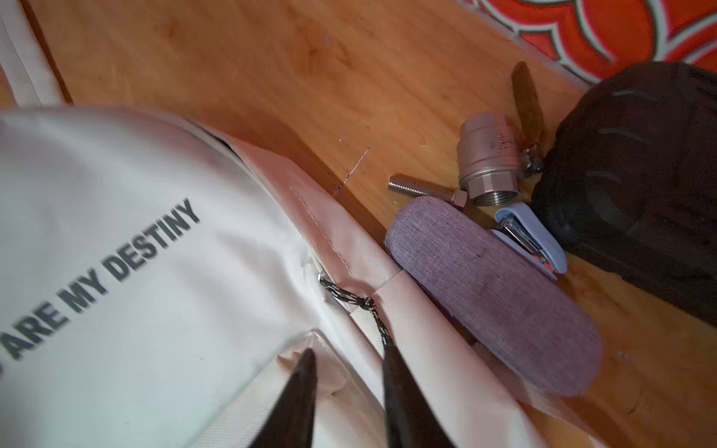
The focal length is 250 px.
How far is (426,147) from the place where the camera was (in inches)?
9.38

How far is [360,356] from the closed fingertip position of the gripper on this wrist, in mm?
83

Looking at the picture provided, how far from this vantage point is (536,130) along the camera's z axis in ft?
0.718

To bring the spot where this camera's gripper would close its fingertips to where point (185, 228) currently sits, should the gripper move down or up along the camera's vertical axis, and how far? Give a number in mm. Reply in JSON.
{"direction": "up", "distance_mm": 42}

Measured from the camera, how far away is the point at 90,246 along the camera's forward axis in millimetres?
165

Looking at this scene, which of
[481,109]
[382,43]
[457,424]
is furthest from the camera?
[382,43]

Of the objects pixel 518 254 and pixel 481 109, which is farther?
pixel 481 109

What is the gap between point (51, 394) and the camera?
0.158 metres

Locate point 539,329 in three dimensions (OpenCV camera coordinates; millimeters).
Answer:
(127, 71, 168)

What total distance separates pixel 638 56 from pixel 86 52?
0.552 meters

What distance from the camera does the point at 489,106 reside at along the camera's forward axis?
0.247 m

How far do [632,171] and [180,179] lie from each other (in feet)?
0.971

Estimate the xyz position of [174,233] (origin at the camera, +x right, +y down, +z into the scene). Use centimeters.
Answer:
(-12.3, 1.2, 17.7)

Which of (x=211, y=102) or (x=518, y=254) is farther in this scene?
(x=211, y=102)

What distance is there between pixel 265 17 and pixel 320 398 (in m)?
0.344

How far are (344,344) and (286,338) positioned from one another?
4.2 cm

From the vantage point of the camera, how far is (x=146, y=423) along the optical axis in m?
0.163

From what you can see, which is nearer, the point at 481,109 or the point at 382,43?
the point at 481,109

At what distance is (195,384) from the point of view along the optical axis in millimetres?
168

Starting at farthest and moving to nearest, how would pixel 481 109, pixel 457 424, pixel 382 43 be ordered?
pixel 382 43
pixel 481 109
pixel 457 424

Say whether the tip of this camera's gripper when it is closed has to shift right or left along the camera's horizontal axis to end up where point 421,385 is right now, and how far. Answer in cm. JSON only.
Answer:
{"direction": "right", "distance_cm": 4.7}

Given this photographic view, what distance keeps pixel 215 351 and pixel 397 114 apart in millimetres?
240

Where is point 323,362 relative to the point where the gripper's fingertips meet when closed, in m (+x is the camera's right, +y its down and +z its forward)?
(-0.017, 0.042, 0.076)

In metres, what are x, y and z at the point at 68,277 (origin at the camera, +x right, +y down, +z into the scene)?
(-0.182, 0.037, 0.162)

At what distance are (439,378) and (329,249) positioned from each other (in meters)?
0.107

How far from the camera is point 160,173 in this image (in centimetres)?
17.3

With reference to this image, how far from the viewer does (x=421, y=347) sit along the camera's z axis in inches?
6.61
